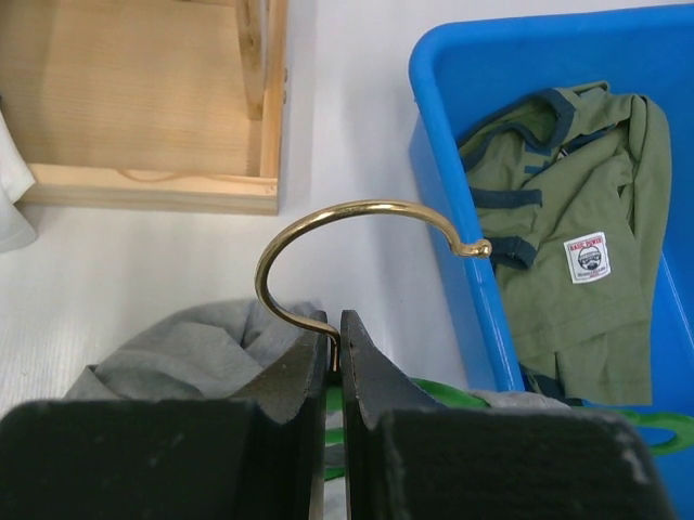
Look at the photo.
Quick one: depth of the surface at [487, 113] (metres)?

0.423 metres

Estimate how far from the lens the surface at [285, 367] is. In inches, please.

3.7 inches

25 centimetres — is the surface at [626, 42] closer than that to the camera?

no

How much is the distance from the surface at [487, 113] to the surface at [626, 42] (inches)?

4.9 inches

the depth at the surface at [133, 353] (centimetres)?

32.4 centimetres

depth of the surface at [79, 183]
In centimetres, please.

32.5 centimetres

